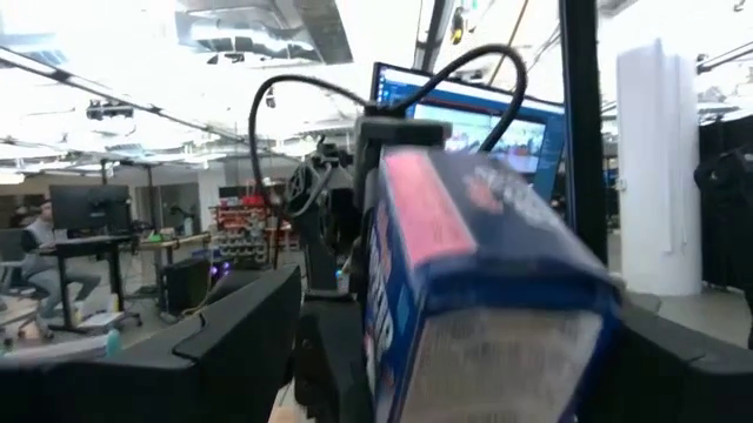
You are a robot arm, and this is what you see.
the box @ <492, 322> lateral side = right
